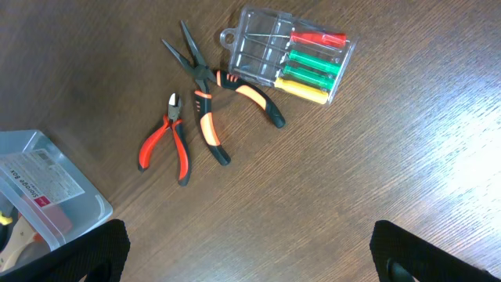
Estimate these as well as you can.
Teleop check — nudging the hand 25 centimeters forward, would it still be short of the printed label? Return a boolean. false
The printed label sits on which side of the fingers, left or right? left
